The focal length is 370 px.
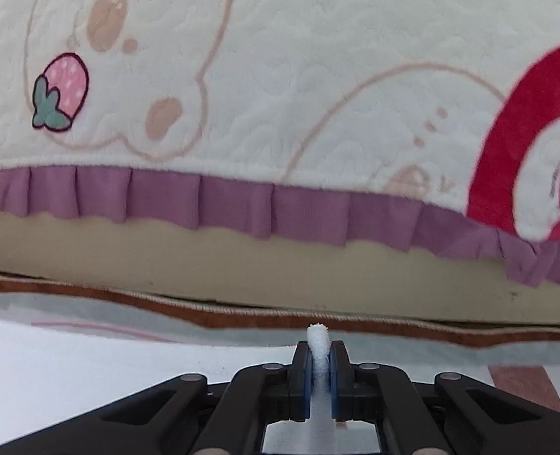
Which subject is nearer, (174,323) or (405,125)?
(405,125)

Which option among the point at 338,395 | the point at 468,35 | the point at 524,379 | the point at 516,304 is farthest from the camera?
the point at 516,304

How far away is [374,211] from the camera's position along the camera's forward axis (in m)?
0.284

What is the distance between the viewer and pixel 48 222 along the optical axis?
31.8cm

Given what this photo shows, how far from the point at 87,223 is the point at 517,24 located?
0.391 metres

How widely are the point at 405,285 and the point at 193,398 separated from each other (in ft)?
0.910

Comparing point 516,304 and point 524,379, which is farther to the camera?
point 516,304

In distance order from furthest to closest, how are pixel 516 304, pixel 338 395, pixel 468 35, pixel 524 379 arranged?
pixel 516 304, pixel 524 379, pixel 468 35, pixel 338 395

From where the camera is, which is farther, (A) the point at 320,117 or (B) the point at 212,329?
(B) the point at 212,329

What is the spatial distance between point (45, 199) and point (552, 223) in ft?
1.426

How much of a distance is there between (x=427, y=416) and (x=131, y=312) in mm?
311

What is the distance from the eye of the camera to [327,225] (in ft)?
0.956

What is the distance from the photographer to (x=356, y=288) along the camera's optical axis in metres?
0.326

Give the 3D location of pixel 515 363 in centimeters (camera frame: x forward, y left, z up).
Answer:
(28.8, -22.2, -12.5)

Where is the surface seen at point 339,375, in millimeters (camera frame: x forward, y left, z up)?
(98, -16, -41)

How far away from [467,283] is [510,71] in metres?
0.197

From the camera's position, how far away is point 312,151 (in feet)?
0.888

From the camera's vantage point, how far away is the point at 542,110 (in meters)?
0.213

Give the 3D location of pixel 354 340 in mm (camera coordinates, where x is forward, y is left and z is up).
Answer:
(313, -64, -98)

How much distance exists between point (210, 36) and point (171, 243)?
17.2cm

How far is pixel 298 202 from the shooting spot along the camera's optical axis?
0.287 meters

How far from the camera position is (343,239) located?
294 millimetres

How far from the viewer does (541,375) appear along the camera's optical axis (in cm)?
27.1
